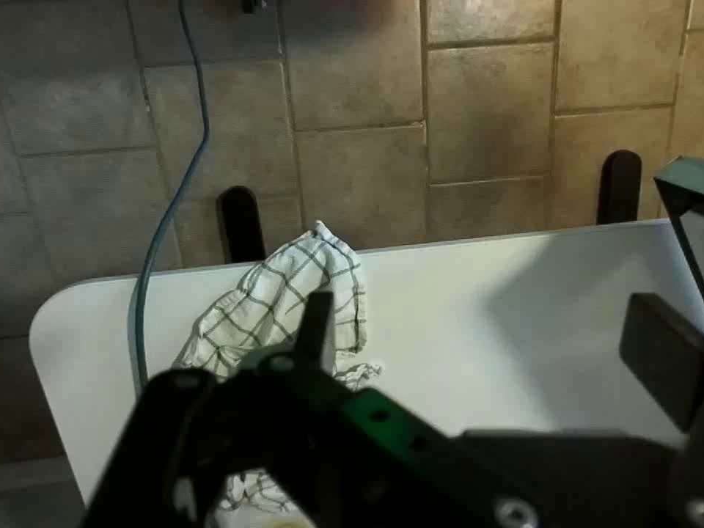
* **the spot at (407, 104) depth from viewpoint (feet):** 4
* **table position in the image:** (427, 314)
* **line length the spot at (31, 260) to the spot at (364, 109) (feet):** 3
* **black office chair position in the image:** not in view
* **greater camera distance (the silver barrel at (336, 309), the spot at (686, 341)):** not in frame
